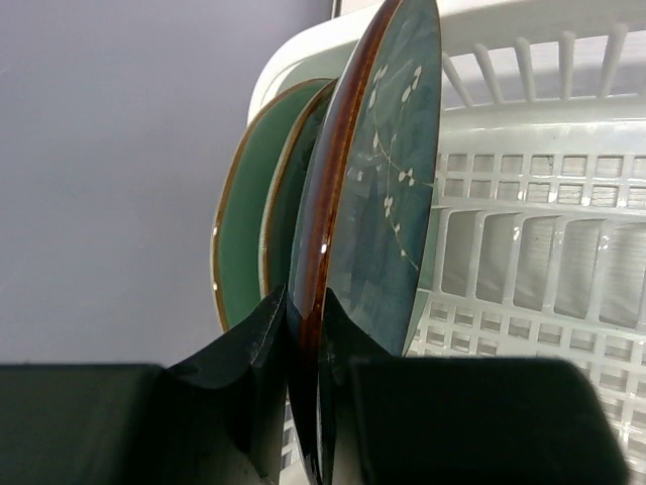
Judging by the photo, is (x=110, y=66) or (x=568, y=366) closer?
(x=568, y=366)

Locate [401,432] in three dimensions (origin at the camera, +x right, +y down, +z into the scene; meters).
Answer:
(0.006, 0.014, 0.030)

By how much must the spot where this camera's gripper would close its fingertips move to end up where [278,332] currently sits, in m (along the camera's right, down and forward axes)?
(-0.005, 0.005, -0.047)

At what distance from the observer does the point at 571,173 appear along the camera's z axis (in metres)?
0.272

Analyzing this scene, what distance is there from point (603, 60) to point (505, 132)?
9.1cm

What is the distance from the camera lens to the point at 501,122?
0.960 feet

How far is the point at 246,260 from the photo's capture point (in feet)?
0.609

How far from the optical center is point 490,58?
0.216 m

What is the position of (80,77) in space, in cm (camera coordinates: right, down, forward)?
(-13.9, -10.0, 22.8)

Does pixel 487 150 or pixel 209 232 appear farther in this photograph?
pixel 209 232

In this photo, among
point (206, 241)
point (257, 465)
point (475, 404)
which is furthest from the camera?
point (206, 241)

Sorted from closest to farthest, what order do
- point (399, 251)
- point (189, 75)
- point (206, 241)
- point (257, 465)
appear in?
point (257, 465)
point (399, 251)
point (189, 75)
point (206, 241)

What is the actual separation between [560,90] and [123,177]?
0.286m

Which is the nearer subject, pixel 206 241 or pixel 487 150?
pixel 487 150

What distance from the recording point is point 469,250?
307mm

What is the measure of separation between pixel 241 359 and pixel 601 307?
275 millimetres

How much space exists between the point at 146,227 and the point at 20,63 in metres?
0.117

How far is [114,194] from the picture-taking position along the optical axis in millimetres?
256

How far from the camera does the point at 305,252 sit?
10.5cm

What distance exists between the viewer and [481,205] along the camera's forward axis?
30.3 cm

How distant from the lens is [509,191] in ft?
0.960

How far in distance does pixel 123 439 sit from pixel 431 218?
1.034ft

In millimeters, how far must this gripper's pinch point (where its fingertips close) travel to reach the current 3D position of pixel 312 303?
46

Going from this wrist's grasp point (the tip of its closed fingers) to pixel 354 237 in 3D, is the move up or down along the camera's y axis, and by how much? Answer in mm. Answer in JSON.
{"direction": "up", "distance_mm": 22}

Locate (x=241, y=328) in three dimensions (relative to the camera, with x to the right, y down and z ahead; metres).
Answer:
(-0.019, 0.020, 0.100)

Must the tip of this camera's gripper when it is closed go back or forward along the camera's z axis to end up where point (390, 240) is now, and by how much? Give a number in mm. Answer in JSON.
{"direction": "forward", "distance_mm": 60}

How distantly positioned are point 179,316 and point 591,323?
302 mm
